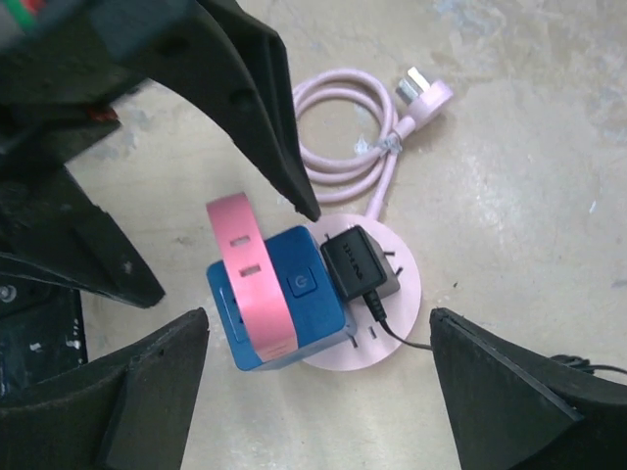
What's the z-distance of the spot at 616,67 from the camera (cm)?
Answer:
30.6 centimeters.
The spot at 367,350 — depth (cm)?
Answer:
26.1 centimeters.
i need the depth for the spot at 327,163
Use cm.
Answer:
31.9 centimeters.
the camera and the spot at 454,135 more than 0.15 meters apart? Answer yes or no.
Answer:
Yes.
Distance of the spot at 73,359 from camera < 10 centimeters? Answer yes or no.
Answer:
No.
